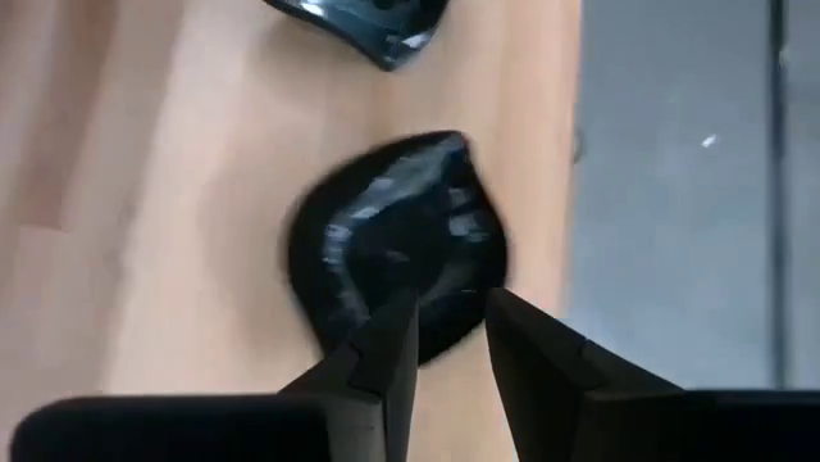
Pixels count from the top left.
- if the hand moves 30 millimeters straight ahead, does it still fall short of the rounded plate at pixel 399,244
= yep
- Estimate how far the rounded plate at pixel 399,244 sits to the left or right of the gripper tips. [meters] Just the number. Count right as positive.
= -0.018
